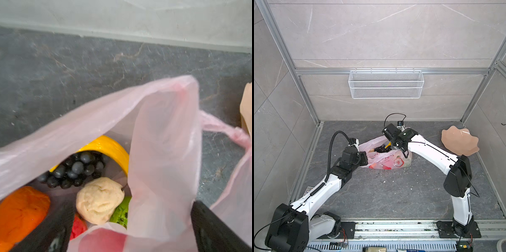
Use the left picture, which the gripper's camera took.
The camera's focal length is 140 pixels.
Prompt: Q: how far are the fingertips from the fake fruits at pixel 75,168 (centimeters)? Number only.
Response: 15.2

